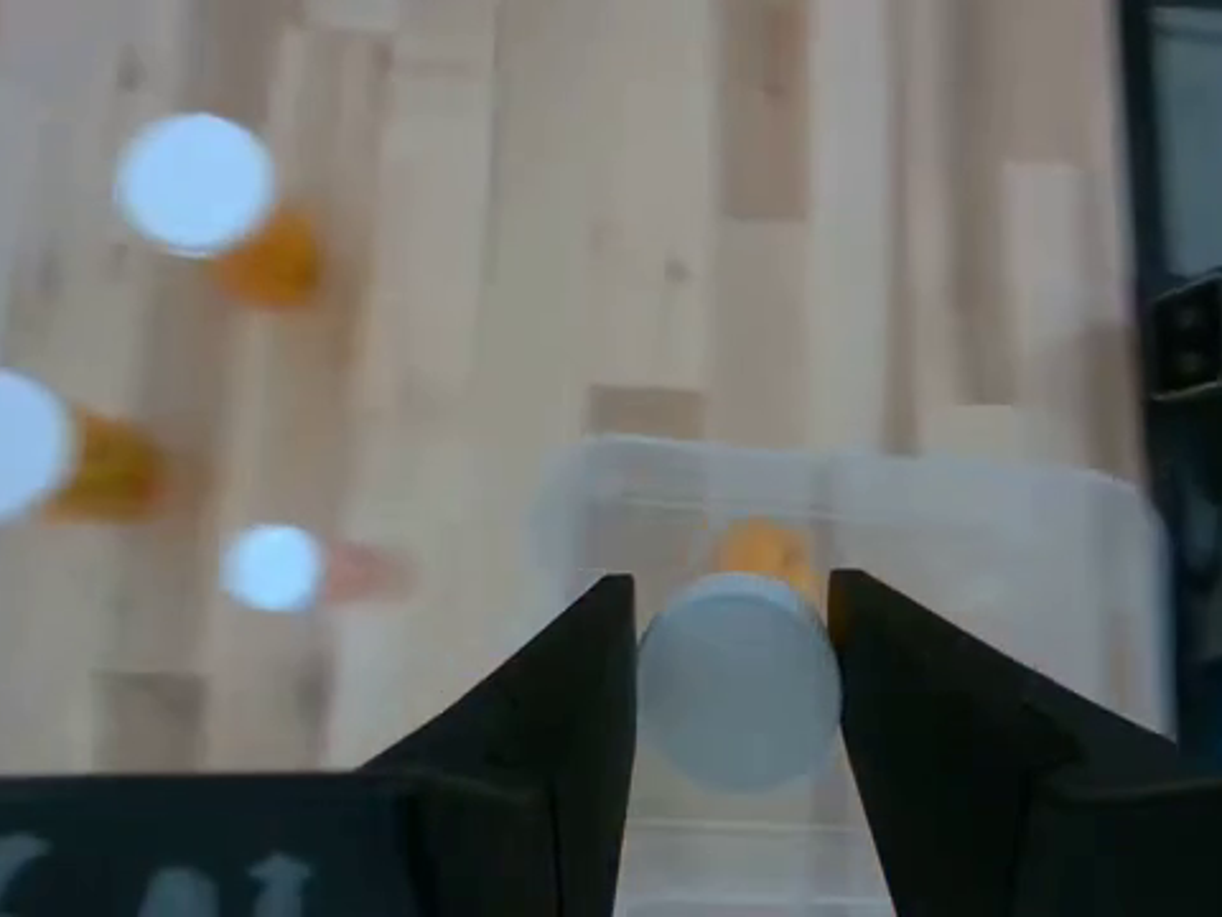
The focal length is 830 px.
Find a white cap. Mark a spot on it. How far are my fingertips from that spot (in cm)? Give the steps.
Where the fingertips would meet: pixel (730, 611), depth ~ 11.0 cm
White cap: pixel (739, 686), depth ~ 9.5 cm
Forward = object depth - fingertip depth = 9.5 - 11.0 = -1.5 cm
Right of the fingertips ~ 0.0 cm
Down from the fingertips ~ 0.6 cm
Distance = sqrt(forward**2 + right**2 + down**2) = sqrt((-1.5)**2 + 0.0**2 + 0.6**2) = 1.6 cm
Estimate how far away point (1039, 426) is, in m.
0.341
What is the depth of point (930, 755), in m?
0.073
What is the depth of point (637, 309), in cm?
33.0
